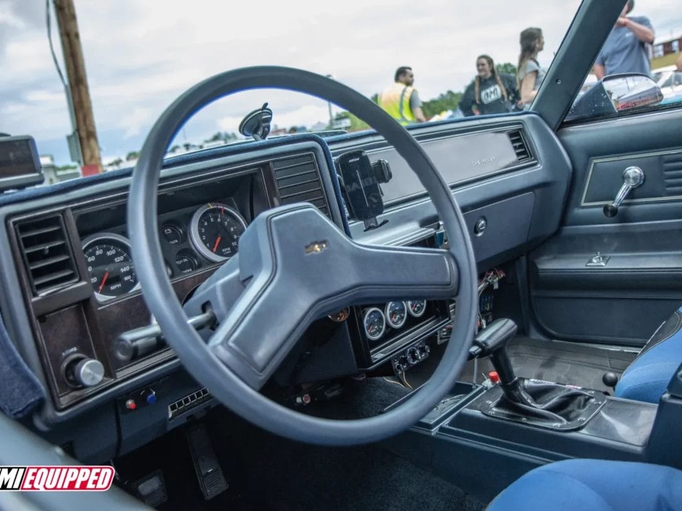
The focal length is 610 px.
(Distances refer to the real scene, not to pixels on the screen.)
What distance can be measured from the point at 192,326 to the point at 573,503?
68cm

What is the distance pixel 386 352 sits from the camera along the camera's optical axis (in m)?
1.89

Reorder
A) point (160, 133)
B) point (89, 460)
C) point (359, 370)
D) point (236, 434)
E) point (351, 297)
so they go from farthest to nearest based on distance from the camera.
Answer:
point (236, 434), point (359, 370), point (89, 460), point (351, 297), point (160, 133)

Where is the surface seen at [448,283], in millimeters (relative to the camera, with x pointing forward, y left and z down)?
(1182, -207, 55)

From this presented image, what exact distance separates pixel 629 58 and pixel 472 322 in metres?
1.91

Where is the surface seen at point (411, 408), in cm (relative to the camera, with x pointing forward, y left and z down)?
(100, -11, 25)

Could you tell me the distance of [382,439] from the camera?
95 centimetres

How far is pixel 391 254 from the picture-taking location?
113 centimetres

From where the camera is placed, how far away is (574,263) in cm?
269

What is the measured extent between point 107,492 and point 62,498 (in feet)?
0.18

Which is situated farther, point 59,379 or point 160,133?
point 59,379

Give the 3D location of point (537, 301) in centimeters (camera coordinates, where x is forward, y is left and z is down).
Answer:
(281, -90, 21)

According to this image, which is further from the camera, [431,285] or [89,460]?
[89,460]

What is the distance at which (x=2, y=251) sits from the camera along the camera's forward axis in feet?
3.85

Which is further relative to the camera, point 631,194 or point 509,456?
point 631,194

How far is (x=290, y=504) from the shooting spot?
6.69 feet

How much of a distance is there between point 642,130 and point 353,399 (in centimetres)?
160

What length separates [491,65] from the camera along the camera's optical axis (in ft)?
10.3

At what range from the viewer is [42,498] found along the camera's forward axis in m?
0.78

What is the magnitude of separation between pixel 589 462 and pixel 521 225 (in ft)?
5.52

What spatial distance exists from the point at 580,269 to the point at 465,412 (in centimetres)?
120

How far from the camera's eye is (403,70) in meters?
3.69

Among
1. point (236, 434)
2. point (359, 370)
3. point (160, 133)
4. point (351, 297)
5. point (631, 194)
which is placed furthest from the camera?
point (631, 194)
